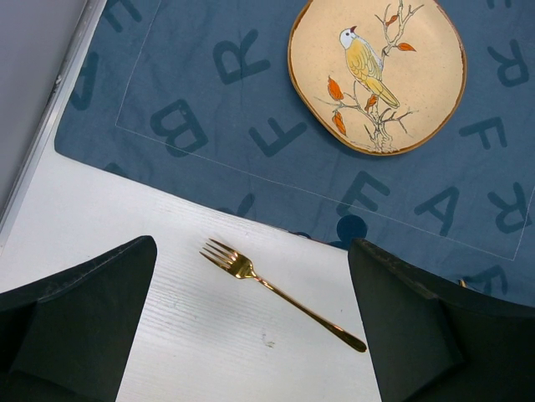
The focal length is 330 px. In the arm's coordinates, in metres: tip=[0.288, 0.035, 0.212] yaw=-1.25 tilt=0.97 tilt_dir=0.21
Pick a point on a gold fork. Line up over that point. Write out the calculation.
Gold fork: at (227, 259)
Going straight down, the gripper lands at: (230, 237)
Error right in the image ≈ -0.003 m
Error up in the image ≈ -0.022 m
Image right, in the arm's axes = (cos(yaw), sin(yaw)) = (cos(-1.25), sin(-1.25)) = (0.315, -0.949)
Image up, in the arm's axes = (-sin(yaw), cos(yaw)) = (0.949, 0.315)
Move = error right × image right + error up × image up = -0.003 × (0.315, -0.949) + (-0.022) × (0.949, 0.315) = (-0.022, -0.004) m
Target = tip + move = (0.288, 0.035) + (-0.022, -0.004) = (0.266, 0.031) m
Distance to move = √((-0.022)² + (-0.004)²) = 0.022 m
Already lined up (within 0.02 m)? 0.022 ≥ 0.02, so no
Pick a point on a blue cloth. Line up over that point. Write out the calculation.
Blue cloth: at (186, 108)
Going straight down, the gripper lands at: (230, 237)
Error right in the image ≈ -0.048 m
Error up in the image ≈ 0.135 m
Image right, in the arm's axes = (cos(yaw), sin(yaw)) = (cos(-1.25), sin(-1.25)) = (0.315, -0.949)
Image up, in the arm's axes = (-sin(yaw), cos(yaw)) = (0.949, 0.315)
Move = error right × image right + error up × image up = -0.048 × (0.315, -0.949) + 0.135 × (0.949, 0.315) = (0.113, 0.088) m
Target = tip + move = (0.288, 0.035) + (0.113, 0.088) = (0.401, 0.123) m
Distance to move = √(0.113² + 0.088²) = 0.143 m
Already lined up (within 0.02 m)? 0.143 ≥ 0.02, so no
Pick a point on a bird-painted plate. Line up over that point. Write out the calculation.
Bird-painted plate: at (378, 66)
Going straight down, the gripper lands at: (230, 237)
Error right in the image ≈ 0.161 m
Error up in the image ≈ 0.191 m
Image right, in the arm's axes = (cos(yaw), sin(yaw)) = (cos(-1.25), sin(-1.25)) = (0.315, -0.949)
Image up, in the arm's axes = (-sin(yaw), cos(yaw)) = (0.949, 0.315)
Move = error right × image right + error up × image up = 0.161 × (0.315, -0.949) + 0.191 × (0.949, 0.315) = (0.232, -0.093) m
Target = tip + move = (0.288, 0.035) + (0.232, -0.093) = (0.520, -0.058) m
Distance to move = √(0.232² + (-0.093)²) = 0.250 m
Already lined up (within 0.02 m)? 0.250 ≥ 0.02, so no
